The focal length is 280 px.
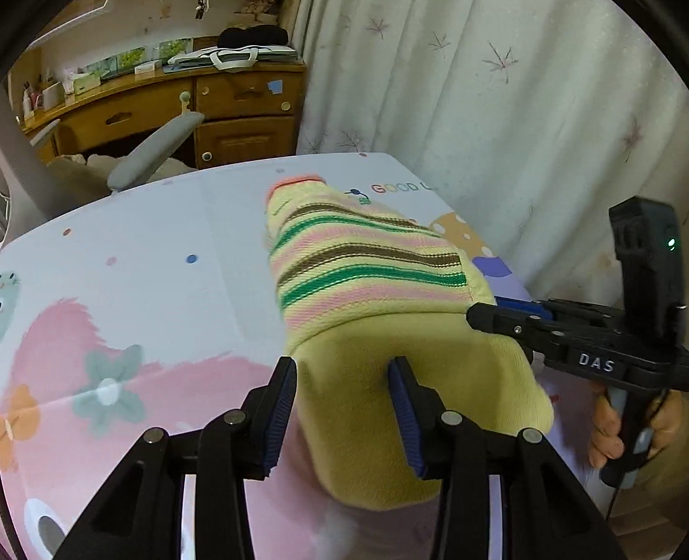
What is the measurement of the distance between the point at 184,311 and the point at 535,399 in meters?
0.260

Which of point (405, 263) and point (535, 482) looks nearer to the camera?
point (535, 482)

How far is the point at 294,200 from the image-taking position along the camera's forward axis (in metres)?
0.185

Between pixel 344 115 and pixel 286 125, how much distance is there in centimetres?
25.6

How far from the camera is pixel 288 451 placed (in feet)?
0.488

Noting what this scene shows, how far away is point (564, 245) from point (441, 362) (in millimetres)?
301

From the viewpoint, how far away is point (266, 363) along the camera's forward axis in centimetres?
18.5

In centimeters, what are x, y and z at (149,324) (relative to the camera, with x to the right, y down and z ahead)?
(-15.2, 3.3, 17.7)

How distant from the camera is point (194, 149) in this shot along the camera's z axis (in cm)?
74.7

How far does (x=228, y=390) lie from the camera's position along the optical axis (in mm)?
165

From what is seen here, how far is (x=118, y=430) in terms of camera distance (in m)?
0.120

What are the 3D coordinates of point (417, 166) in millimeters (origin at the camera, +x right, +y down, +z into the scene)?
(129, -199, 450)

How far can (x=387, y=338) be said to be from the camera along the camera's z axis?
0.132 meters

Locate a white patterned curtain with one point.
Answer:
[499,79]

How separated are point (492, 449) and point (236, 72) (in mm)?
939

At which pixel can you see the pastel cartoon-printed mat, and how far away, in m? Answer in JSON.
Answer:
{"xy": [137, 269], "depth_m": 0.204}

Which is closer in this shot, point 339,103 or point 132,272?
point 132,272

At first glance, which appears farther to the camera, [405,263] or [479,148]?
[479,148]

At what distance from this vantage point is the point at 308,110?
81.0cm
